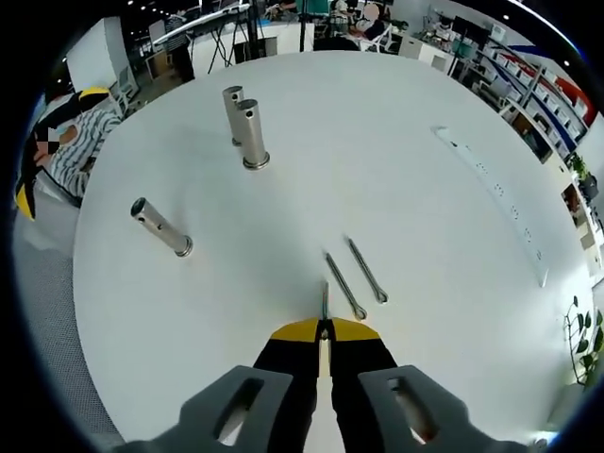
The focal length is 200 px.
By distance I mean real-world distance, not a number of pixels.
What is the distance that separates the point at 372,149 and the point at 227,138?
167mm

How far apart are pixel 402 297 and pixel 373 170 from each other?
0.123 m

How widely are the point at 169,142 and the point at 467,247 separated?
15.06 inches

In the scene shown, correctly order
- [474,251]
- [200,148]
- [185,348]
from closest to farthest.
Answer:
[185,348] < [474,251] < [200,148]

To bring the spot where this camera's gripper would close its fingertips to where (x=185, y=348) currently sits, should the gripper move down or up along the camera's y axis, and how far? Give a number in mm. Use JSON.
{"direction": "down", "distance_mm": 26}

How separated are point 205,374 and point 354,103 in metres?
0.358

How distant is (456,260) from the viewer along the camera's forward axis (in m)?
0.149

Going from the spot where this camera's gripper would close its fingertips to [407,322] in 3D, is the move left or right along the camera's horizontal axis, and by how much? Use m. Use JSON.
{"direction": "right", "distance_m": 0.065}

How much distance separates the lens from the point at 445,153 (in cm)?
21.7

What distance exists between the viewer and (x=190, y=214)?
15.5 centimetres

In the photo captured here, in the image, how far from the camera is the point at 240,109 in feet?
0.408

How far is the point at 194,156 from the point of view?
0.616 feet

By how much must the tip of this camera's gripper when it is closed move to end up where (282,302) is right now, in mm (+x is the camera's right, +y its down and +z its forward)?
(-26, -13, 4)

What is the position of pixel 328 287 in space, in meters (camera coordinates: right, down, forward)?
(0.010, 0.040, 0.136)

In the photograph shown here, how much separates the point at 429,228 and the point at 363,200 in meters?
0.068

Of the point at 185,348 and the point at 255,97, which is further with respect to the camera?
the point at 255,97

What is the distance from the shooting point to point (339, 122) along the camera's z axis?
0.729 ft

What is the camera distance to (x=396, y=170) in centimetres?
19.0

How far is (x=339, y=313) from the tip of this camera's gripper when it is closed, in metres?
0.014

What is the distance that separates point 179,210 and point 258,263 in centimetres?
9.7

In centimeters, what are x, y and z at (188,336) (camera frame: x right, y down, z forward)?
(-9.3, 7.8, 11.1)

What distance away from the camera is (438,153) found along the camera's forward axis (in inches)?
8.43

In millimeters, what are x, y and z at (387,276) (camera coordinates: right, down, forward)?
(55, 35, 141)

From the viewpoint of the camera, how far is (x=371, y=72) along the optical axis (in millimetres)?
340

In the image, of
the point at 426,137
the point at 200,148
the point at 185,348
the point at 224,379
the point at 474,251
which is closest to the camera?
the point at 224,379

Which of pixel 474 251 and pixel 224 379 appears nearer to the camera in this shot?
pixel 224 379
